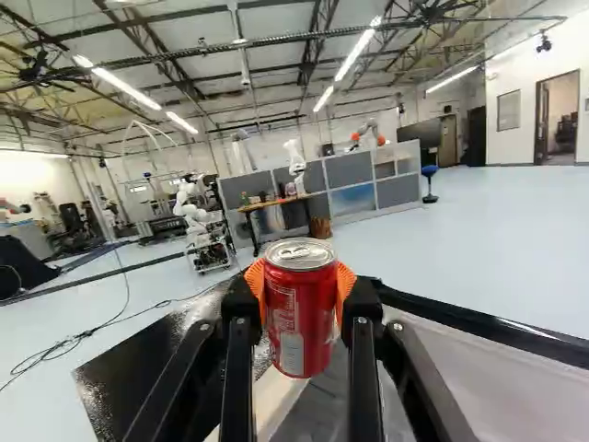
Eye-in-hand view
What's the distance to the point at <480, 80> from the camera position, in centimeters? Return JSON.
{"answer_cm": 687}
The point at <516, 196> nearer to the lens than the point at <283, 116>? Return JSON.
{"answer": true}
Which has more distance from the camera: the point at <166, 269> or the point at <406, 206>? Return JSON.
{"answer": "point at <406, 206>"}
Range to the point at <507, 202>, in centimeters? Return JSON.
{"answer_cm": 350}
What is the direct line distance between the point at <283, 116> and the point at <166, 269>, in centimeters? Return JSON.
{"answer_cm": 610}
